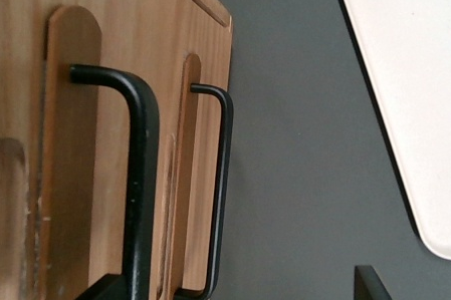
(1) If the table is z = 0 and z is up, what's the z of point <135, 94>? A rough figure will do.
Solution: about 28 cm
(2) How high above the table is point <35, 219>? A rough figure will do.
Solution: about 29 cm
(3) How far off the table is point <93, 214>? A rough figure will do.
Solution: about 25 cm
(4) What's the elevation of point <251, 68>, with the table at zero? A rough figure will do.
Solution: about 0 cm
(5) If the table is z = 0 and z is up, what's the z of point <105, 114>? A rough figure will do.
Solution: about 24 cm
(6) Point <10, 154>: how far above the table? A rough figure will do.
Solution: about 30 cm
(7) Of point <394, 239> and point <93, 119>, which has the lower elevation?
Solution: point <394, 239>
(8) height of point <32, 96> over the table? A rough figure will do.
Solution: about 29 cm
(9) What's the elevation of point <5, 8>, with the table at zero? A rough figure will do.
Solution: about 30 cm
